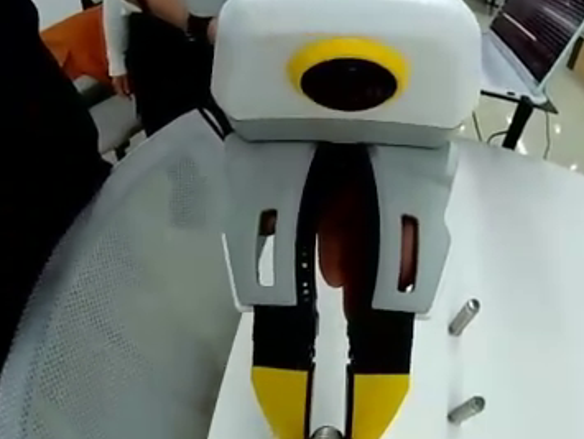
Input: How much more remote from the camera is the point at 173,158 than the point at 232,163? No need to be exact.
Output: 208 millimeters
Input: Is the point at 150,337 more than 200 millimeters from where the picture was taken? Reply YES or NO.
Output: YES
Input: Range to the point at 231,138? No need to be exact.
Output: 124 millimeters
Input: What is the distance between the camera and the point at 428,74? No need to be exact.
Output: 73 millimeters
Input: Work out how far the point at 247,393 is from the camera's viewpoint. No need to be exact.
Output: 293 millimeters
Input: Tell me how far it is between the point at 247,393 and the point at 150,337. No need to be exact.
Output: 113 millimeters
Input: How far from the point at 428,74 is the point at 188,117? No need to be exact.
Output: 310 millimeters
